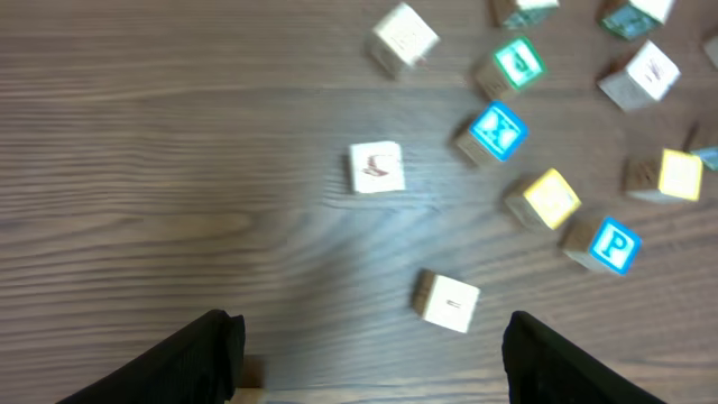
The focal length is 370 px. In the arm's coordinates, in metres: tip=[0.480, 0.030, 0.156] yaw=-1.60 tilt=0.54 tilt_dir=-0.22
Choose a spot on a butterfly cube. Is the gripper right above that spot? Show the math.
Butterfly cube: pixel (497, 134)
Where the gripper would land: (332, 267)
Offset right in the image ≈ 0.107 m
Offset up in the image ≈ 0.092 m
Image right, in the arm's axes = (cos(yaw), sin(yaw)) = (cos(-1.60), sin(-1.60)) = (-0.029, -1.000)
Image up, in the arm's axes = (-sin(yaw), cos(yaw)) = (1.000, -0.029)
Move = offset right × image right + offset up × image up = 0.107 × (-0.029, -1.000) + 0.092 × (1.000, -0.029) = (0.089, -0.110) m
Target = tip + move = (0.480, 0.030) + (0.089, -0.110) = (0.569, -0.080) m
Distance to move = √(0.089² + (-0.110)²) = 0.141 m
Lined up (within 0.02 m)? 0.141 ≥ 0.02, so no
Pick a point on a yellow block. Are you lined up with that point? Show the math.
Yellow block: pixel (554, 201)
Where the gripper would land: (332, 267)
Offset right in the image ≈ 0.149 m
Offset up in the image ≈ 0.047 m
Image right, in the arm's axes = (cos(yaw), sin(yaw)) = (cos(-1.60), sin(-1.60)) = (-0.029, -1.000)
Image up, in the arm's axes = (-sin(yaw), cos(yaw)) = (1.000, -0.029)
Move = offset right × image right + offset up × image up = 0.149 × (-0.029, -1.000) + 0.047 × (1.000, -0.029) = (0.043, -0.150) m
Target = tip + move = (0.480, 0.030) + (0.043, -0.150) = (0.523, -0.120) m
Distance to move = √(0.043² + (-0.150)²) = 0.156 m
Lined up (within 0.02 m)? 0.156 ≥ 0.02, so no
